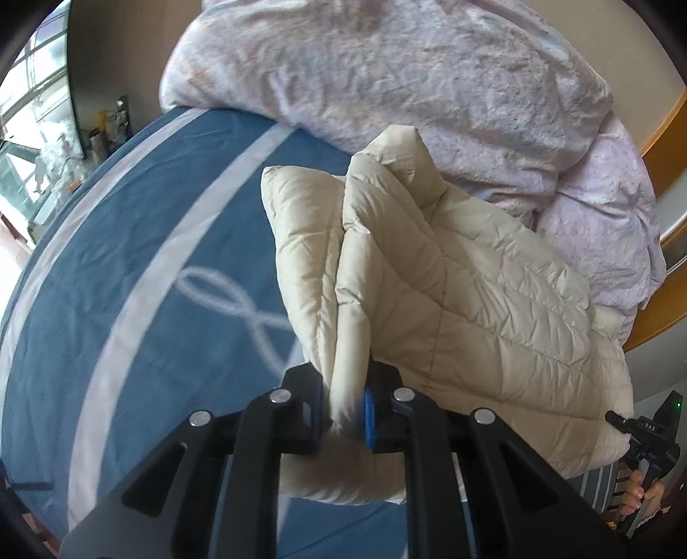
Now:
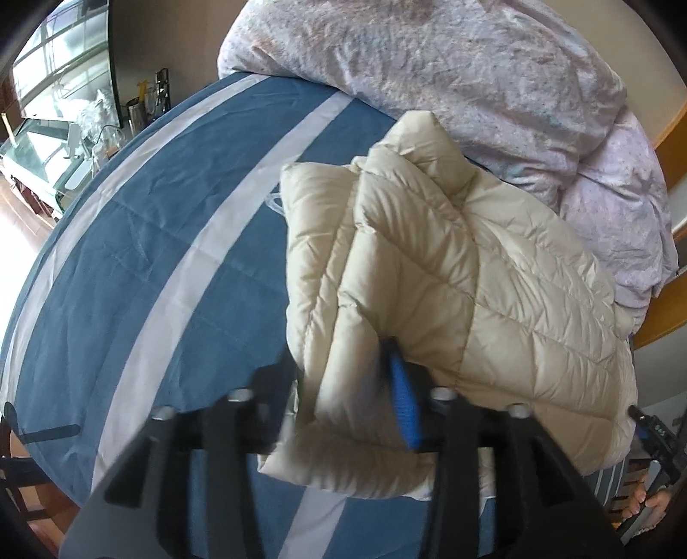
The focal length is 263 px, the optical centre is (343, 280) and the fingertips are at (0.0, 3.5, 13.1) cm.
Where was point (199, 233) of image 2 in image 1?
[116, 319]
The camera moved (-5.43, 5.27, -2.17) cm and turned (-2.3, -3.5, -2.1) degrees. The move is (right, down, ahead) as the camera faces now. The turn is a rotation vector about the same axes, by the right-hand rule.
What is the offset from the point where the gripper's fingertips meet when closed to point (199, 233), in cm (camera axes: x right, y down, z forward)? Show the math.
Match in image 1: (116, 319)
Lens distortion: too large to triangulate
Depth ≈ 17.0 cm
Right of the camera ≈ -10.6 cm
Down from the camera ≈ -3.4 cm
From the fingertips = (right, down, depth) - fingertips = (-10.6, -3.4, 17.0) - (0.0, 3.5, 13.1) = (-10.6, -6.9, 3.9) cm
Between the fingers? no
